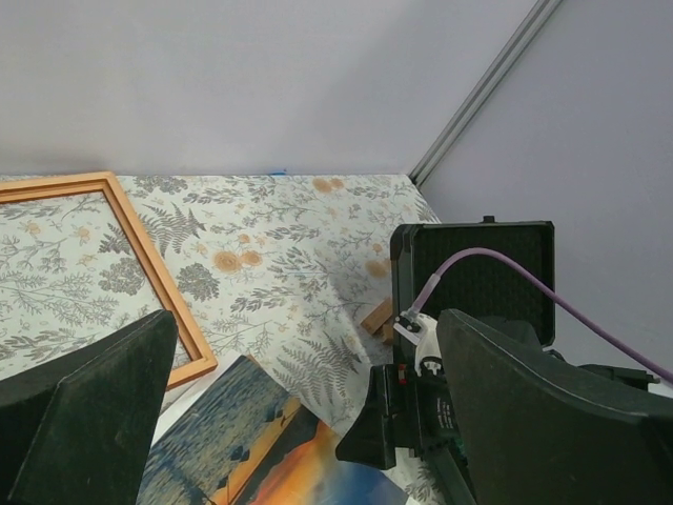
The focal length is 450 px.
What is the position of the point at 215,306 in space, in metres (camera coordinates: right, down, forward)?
(-0.162, 0.072, 0.595)

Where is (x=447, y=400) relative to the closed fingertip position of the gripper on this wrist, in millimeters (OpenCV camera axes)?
(121, 130, 312)

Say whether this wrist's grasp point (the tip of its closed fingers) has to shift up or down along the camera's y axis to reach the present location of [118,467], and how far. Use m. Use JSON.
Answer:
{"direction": "down", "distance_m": 0.029}

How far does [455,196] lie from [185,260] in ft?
2.081

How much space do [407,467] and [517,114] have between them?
0.675 m

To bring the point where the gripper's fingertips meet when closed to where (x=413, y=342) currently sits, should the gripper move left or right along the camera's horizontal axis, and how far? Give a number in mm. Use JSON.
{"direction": "right", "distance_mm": 91}

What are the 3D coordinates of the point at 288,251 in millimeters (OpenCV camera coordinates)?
(-77, -1, 721)

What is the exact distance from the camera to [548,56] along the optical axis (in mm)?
831

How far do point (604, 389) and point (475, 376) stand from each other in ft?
0.122

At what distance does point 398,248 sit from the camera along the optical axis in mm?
607

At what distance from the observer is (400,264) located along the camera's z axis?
60.2cm

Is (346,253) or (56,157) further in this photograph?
(346,253)

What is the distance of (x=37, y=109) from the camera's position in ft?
1.746

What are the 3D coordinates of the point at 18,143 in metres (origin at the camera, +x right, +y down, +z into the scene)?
(-0.405, -0.139, 0.553)

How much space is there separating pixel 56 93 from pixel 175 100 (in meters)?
0.145

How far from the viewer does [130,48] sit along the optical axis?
52.9cm

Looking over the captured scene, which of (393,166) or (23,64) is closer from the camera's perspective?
(23,64)

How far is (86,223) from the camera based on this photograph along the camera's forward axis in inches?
23.12

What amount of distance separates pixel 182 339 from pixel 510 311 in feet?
1.662

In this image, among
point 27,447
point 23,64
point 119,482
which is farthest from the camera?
point 23,64

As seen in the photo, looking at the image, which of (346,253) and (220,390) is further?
(346,253)

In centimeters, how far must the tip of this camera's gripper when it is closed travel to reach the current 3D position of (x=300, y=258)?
57.6

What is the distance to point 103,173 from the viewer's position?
2.073ft

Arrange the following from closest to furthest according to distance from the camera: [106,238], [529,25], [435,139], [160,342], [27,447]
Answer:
[27,447] → [160,342] → [106,238] → [529,25] → [435,139]

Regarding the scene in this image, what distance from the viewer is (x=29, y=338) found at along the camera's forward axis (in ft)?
1.527

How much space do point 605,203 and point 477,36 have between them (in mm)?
365

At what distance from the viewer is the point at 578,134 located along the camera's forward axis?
2.653 feet
